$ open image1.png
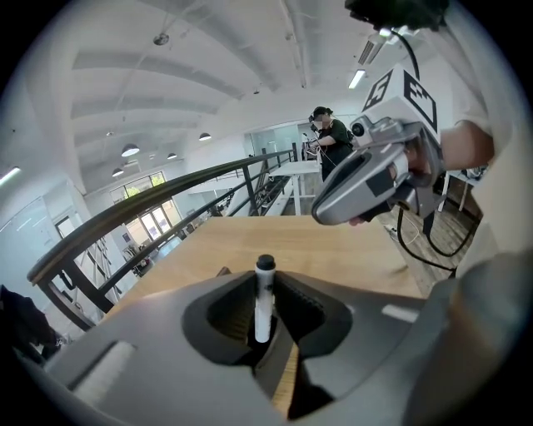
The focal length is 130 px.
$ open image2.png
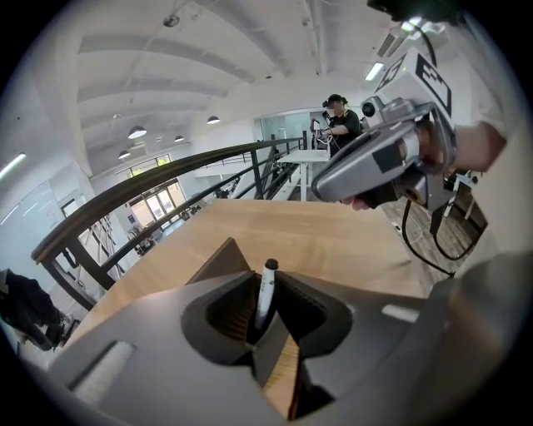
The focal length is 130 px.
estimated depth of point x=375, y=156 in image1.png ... 9 cm.
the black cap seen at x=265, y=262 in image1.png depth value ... 10 cm.
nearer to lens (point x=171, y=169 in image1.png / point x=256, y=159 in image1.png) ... Point x=256, y=159 in image1.png.
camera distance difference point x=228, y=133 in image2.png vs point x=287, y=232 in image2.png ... 467 cm.
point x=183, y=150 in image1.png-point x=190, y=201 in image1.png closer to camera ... Point x=183, y=150 in image1.png.
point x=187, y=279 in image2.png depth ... 26 cm.
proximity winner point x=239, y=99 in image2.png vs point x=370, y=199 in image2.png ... Point x=370, y=199 in image2.png.
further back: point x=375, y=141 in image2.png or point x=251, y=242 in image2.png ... Point x=251, y=242 in image2.png.
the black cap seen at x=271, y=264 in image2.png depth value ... 10 cm.
